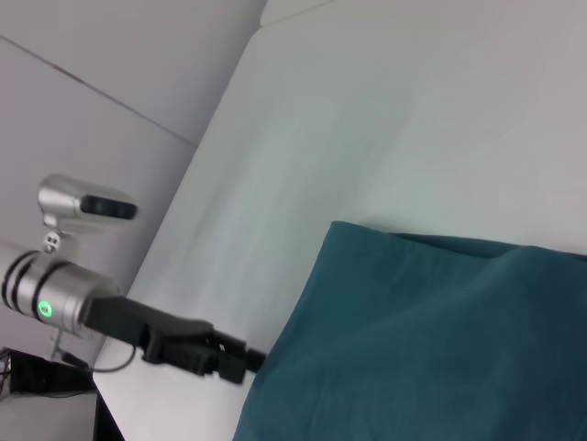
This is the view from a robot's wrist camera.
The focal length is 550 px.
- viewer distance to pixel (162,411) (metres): 0.62
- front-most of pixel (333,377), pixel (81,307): pixel (333,377)
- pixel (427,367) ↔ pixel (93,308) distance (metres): 0.29
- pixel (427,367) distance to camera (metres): 0.35
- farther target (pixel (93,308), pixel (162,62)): pixel (162,62)
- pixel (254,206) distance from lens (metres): 0.66
